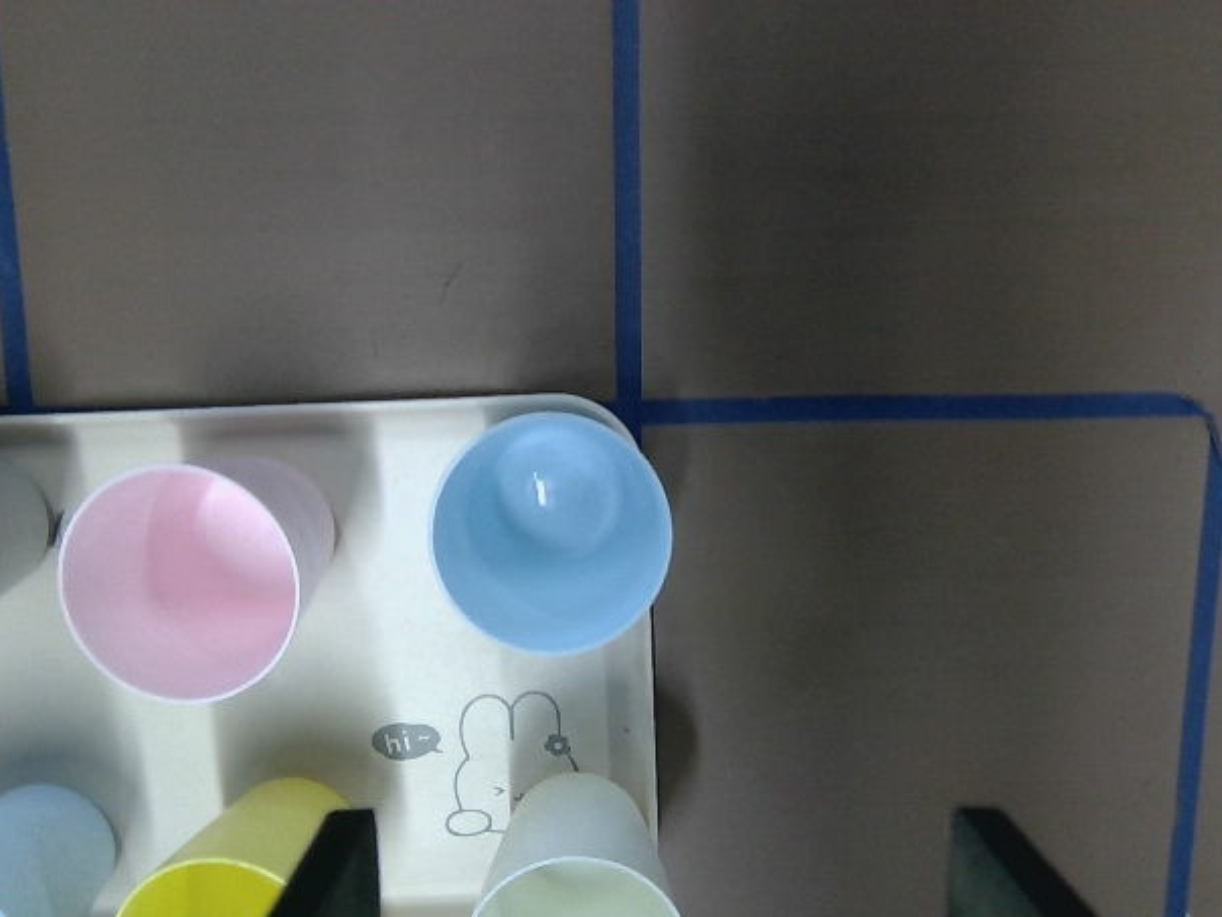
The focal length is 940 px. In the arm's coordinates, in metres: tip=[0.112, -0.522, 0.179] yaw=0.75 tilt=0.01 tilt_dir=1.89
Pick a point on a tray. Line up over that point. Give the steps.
Tray: at (399, 707)
Spot straight below the gripper: (639, 623)
Error right in the picture ≈ -0.098 m
Error up in the picture ≈ -0.054 m
Picture right, in the arm's axes = (cos(yaw), sin(yaw)) = (cos(0.75), sin(0.75)) = (0.732, 0.682)
Picture up, in the arm's axes = (-sin(yaw), cos(yaw)) = (-0.682, 0.732)
Move = error right * picture right + error up * picture up = -0.098 * (0.732, 0.682) + (-0.054) * (-0.682, 0.732) = (-0.035, -0.106) m
Goal = tip + move = (0.112, -0.522) + (-0.035, -0.106) = (0.077, -0.628) m
Distance to move = sqrt((-0.035)^2 + (-0.106)^2) = 0.112 m
Lined up before moving (within 0.02 m)? 0.112 >= 0.02, so no
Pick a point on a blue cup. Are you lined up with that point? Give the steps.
Blue cup: at (551, 515)
Spot straight below the gripper: (639, 623)
Error right in the picture ≈ -0.032 m
Error up in the picture ≈ 0.026 m
Picture right, in the arm's axes = (cos(yaw), sin(yaw)) = (cos(0.75), sin(0.75)) = (0.732, 0.682)
Picture up, in the arm's axes = (-sin(yaw), cos(yaw)) = (-0.682, 0.732)
Move = error right * picture right + error up * picture up = -0.032 * (0.732, 0.682) + 0.026 * (-0.682, 0.732) = (-0.041, -0.003) m
Goal = tip + move = (0.112, -0.522) + (-0.041, -0.003) = (0.071, -0.525) m
Distance to move = sqrt((-0.041)^2 + (-0.003)^2) = 0.041 m
Lined up (within 0.02 m)? 0.041 >= 0.02, so no
